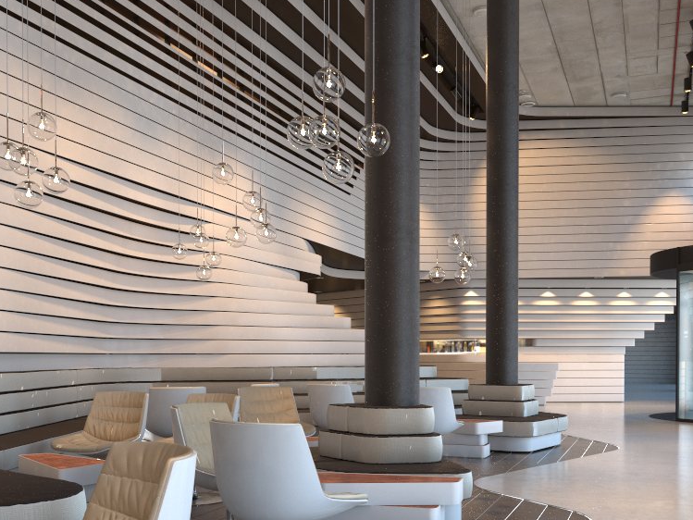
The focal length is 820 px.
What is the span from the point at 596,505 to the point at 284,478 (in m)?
3.04

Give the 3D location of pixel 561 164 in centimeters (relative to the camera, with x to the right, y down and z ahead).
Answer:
(448, -197, 1760)

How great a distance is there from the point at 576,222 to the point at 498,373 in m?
8.76

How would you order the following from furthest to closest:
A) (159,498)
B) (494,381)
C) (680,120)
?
(680,120) > (494,381) > (159,498)

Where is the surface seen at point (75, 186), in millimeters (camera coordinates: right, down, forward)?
(-2585, -695, 7878)

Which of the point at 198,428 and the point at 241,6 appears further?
the point at 241,6

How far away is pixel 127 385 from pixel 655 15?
31.0ft

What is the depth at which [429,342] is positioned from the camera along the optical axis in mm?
19378

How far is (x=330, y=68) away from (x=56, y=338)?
5.01 metres

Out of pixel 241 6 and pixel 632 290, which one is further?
pixel 632 290

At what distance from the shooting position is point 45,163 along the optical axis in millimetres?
7432

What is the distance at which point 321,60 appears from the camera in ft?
42.0

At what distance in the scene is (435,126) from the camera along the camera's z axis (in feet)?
56.8

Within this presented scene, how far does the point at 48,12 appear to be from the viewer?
25.1ft

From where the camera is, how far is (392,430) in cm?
516

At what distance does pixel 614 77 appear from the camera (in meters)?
15.6

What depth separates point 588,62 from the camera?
14865 millimetres

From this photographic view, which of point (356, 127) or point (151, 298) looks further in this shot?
point (356, 127)

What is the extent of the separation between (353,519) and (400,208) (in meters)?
2.16

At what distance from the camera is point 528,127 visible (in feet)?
57.6

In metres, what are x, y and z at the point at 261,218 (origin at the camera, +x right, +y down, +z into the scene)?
(-0.68, -0.32, 6.62)

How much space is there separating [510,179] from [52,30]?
203 inches

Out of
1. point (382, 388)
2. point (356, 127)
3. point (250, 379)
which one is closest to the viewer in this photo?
point (382, 388)
